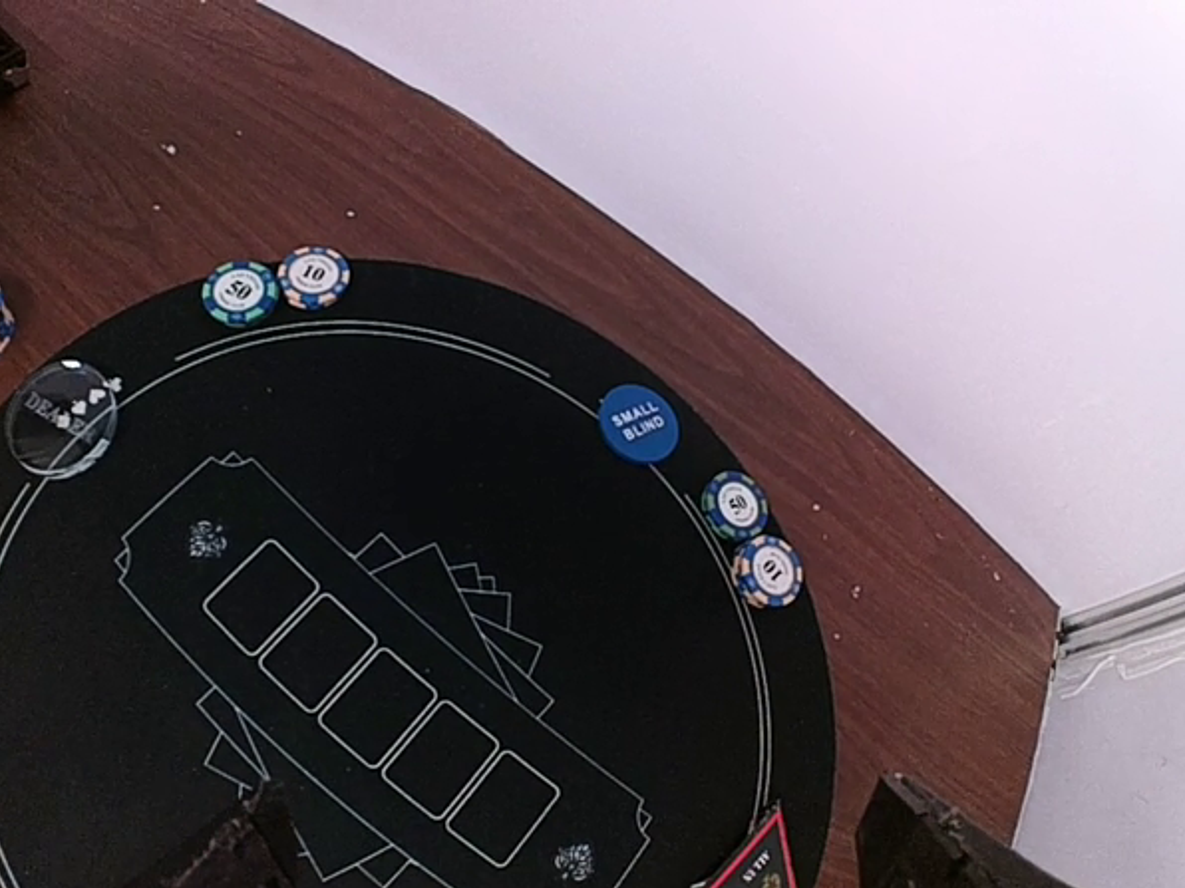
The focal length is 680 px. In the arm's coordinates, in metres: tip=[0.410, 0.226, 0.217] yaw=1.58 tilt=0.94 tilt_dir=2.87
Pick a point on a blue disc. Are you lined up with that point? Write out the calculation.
Blue disc: pixel (637, 418)
Spot straight below the gripper: (422, 805)
Error right in the picture: about 0.105 m
Error up in the picture: about 0.206 m
Picture right, in the arm's axes = (cos(yaw), sin(yaw)) = (cos(1.58), sin(1.58)) = (-0.009, 1.000)
Picture up, in the arm's axes = (-sin(yaw), cos(yaw)) = (-1.000, -0.009)
Move = error right * picture right + error up * picture up = 0.105 * (-0.009, 1.000) + 0.206 * (-1.000, -0.009) = (-0.207, 0.103) m
Target = tip + move = (0.410, 0.226) + (-0.207, 0.103) = (0.203, 0.329) m
Length of the move = sqrt((-0.207)^2 + 0.103^2) = 0.231 m
Lined up (within 0.02 m)? 0.231 >= 0.02, so no
